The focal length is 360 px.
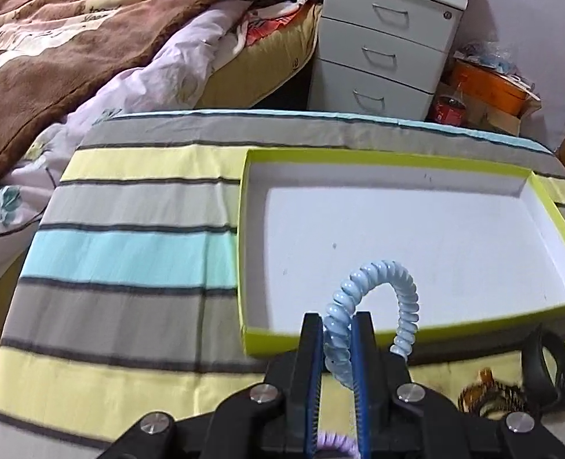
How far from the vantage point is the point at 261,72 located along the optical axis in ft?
2.763

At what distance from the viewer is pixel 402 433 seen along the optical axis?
0.064 m

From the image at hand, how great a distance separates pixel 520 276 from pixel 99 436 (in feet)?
1.057

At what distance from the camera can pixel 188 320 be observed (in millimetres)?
211

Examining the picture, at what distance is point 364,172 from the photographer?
0.948ft

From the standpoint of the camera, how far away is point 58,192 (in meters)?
0.275

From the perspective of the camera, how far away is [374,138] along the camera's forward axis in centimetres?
34.6

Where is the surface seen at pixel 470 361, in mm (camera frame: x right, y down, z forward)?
(121, 88, 199)

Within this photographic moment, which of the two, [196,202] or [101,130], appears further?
[101,130]

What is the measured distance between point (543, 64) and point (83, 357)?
1.569 m

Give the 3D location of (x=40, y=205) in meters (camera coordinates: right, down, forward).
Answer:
(-0.320, -0.031, 0.389)

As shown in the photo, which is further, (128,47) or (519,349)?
(128,47)

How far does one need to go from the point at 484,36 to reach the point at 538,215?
1184mm

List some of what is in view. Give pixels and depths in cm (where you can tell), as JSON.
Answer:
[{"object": "light blue spiral hair tie", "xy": [401, 289]}, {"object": "tortoiseshell clip", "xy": [491, 397], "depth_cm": 17.6}, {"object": "brown blanket", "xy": [21, 64]}, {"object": "striped cloth", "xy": [120, 255], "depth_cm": 23.8}, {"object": "black band", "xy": [543, 365]}]

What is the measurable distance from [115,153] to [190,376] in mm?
225

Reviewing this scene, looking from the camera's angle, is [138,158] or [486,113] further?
[486,113]

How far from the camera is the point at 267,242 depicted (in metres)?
0.251

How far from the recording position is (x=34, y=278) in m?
0.218
